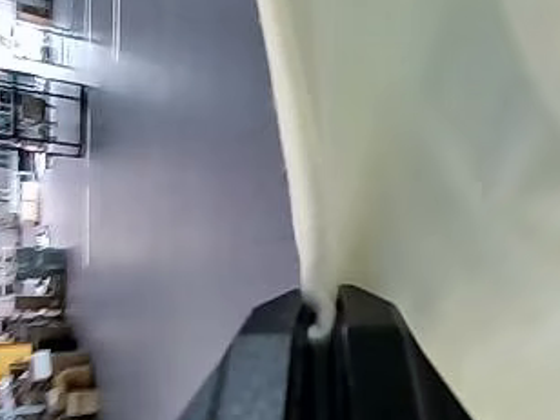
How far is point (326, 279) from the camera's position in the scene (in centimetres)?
8.3

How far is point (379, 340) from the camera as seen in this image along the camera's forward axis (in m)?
0.07

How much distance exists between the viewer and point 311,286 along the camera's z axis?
8.2 cm

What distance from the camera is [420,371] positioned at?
0.07 m
